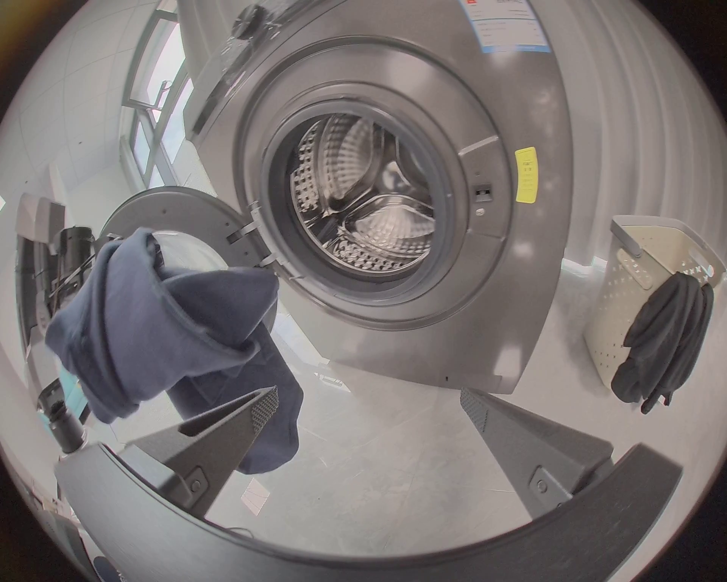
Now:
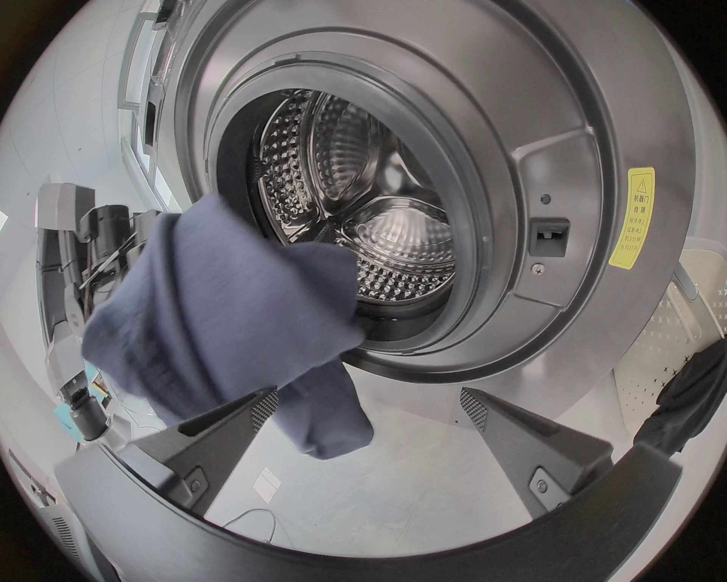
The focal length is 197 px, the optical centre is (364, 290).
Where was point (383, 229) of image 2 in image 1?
[379, 226]
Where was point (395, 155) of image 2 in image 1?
[392, 163]
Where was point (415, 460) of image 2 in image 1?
[413, 423]
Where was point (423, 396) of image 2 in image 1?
[417, 351]
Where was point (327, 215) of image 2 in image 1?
[331, 212]
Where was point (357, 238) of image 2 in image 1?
[355, 232]
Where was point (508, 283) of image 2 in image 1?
[466, 226]
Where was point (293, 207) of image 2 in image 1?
[304, 202]
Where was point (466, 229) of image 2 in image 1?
[438, 192]
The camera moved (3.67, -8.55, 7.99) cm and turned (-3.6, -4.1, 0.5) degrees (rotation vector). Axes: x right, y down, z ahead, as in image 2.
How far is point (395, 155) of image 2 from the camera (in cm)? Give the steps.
In image 1: (392, 163)
Lens distortion: too large to triangulate
Depth by eye ≈ 32.1 cm
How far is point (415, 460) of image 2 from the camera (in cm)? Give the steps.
In image 1: (413, 423)
Lens distortion: too large to triangulate
Depth by eye ≈ 35.1 cm
